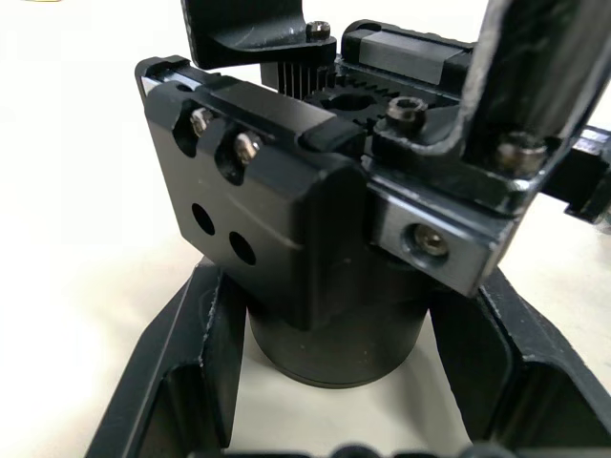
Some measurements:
**Question:** Is the spot at pixel [92, 346] more in the foreground than the spot at pixel [198, 427]? Answer yes or no.
**Answer:** No

**Question:** Is the spot at pixel [161, 142] more in the foreground than the spot at pixel [46, 375]? Answer yes or no.
**Answer:** Yes

**Question:** How far is the spot at pixel [404, 347] from me, looking through this camera? (Unit: inches)
**Answer:** 3.3

